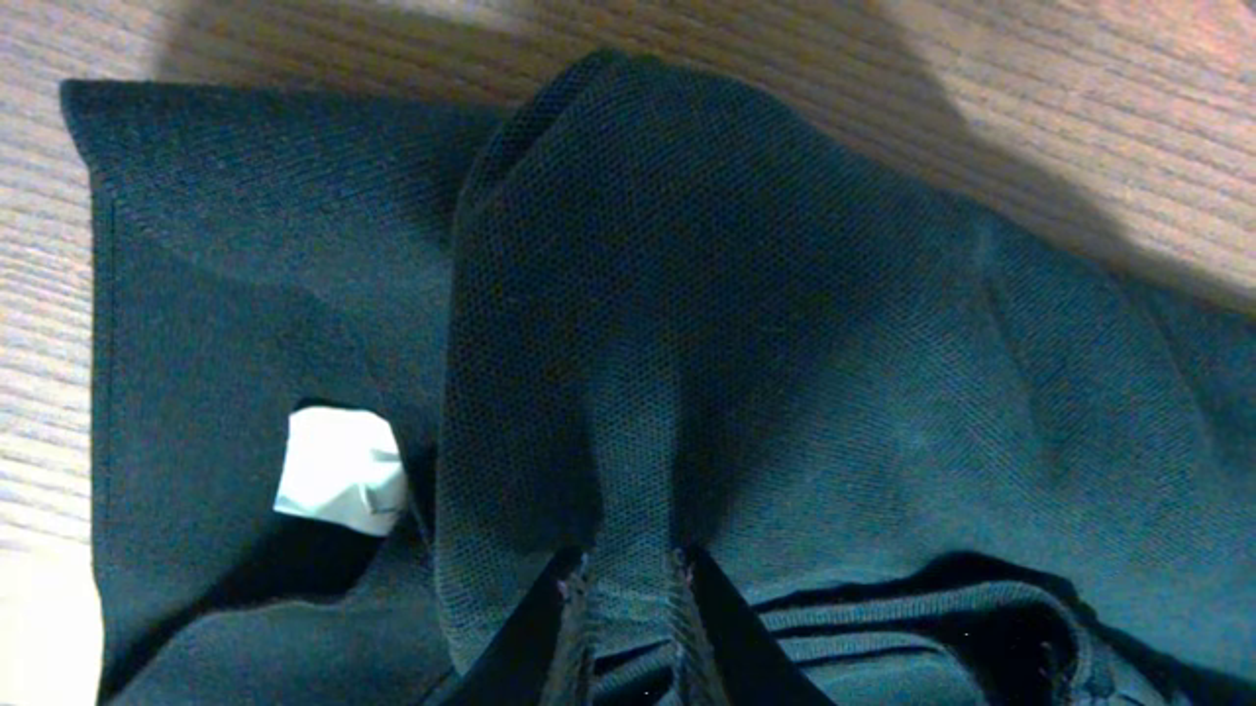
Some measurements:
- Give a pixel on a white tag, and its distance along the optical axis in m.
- (338,471), 0.14 meters
